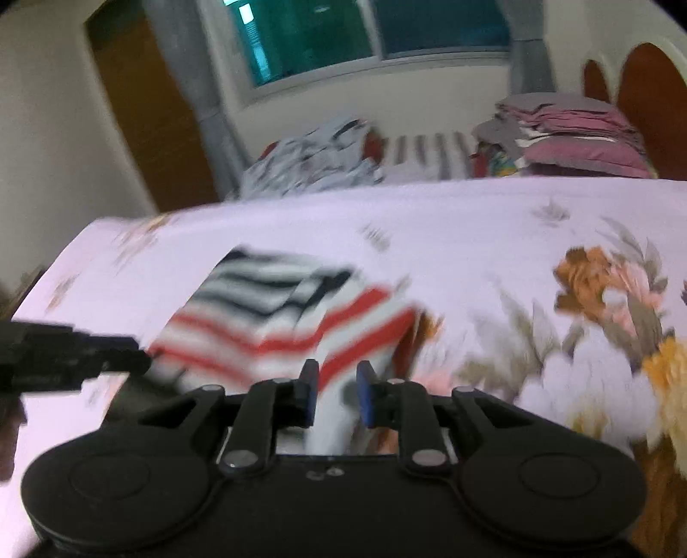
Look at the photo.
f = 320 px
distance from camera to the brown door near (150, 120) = 1.8 m
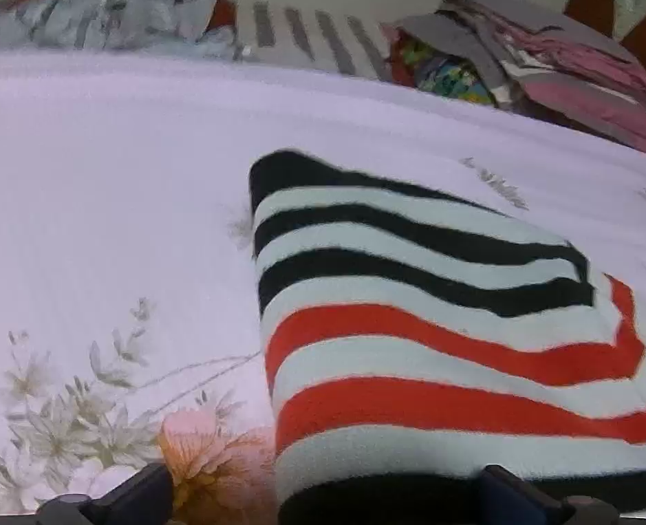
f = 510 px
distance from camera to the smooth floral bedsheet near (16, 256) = 0.2 m
